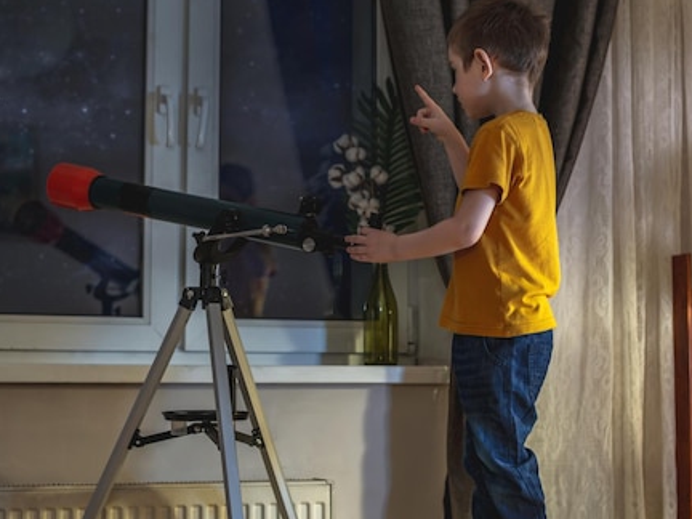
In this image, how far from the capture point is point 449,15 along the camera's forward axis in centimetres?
294

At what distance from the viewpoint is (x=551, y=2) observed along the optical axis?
2.98m

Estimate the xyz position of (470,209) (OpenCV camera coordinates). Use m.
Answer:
(0.21, -0.08, 2.13)

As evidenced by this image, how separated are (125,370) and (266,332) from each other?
0.43 meters

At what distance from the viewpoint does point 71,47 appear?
2944mm

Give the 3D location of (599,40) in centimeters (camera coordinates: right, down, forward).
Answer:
(58, -50, 296)

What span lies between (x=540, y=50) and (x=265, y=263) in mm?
1028

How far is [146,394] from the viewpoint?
2.34m

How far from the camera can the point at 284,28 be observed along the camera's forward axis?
3.12 meters

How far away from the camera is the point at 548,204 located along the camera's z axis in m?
2.22

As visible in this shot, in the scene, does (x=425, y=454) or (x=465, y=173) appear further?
(x=425, y=454)

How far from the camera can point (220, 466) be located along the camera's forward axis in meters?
2.78

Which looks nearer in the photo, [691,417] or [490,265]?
[490,265]

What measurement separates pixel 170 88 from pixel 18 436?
2.84 feet

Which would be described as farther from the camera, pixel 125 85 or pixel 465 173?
pixel 125 85

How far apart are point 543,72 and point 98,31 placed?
40.4 inches

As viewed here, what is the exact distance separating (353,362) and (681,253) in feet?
2.65

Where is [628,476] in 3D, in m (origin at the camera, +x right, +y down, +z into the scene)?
(0.64, 0.49, 2.89)

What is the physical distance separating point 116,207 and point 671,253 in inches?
52.3

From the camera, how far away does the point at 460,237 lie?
2114mm

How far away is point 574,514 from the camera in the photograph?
2860 mm
